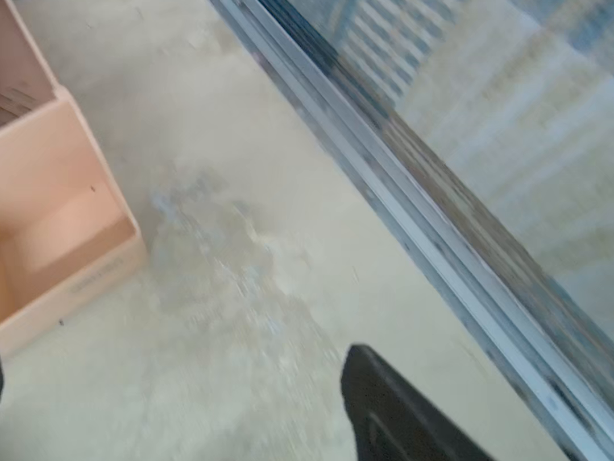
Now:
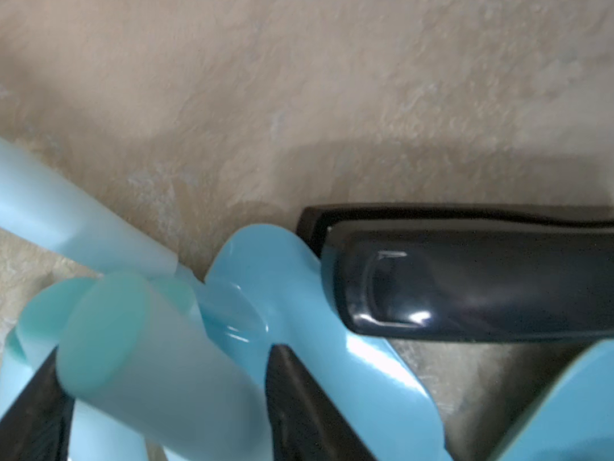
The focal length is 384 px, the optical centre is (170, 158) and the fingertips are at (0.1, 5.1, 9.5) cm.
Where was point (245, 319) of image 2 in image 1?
out of view
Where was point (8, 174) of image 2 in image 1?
out of view
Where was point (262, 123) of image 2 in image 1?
out of view
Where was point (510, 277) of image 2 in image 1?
out of view
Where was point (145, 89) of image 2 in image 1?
[70, 455]
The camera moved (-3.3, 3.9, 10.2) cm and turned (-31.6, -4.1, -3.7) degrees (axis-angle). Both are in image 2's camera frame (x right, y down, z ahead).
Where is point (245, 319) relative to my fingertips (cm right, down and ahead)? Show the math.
In image 1: out of view, so can't triangulate
Depth by eye ≈ 13.1 cm
Right of the camera ≈ 2.5 cm
Down from the camera ≈ 5.1 cm
From the fingertips = (right, down, depth) − fingertips = (2.5, 5.1, 13.1) − (0.1, 5.1, 9.5) = (2.4, 0.0, 3.6) cm
Between the fingers? no
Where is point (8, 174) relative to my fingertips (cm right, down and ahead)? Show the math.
In image 1: out of view, so can't triangulate
Depth by eye ≈ 12.1 cm
Right of the camera = (x − centre x) × depth ÷ focal length = (8 − 170) × 12.1 ÷ 384 = -5.1 cm
Down from the camera = (y − centre y) × depth ÷ focal length = (174 − 158) × 12.1 ÷ 384 = 0.5 cm
From the fingertips = (right, down, depth) − fingertips = (-5.1, 0.5, 12.1) − (0.1, 5.1, 9.5) = (-5.2, -4.6, 2.6) cm
Between the fingers? no
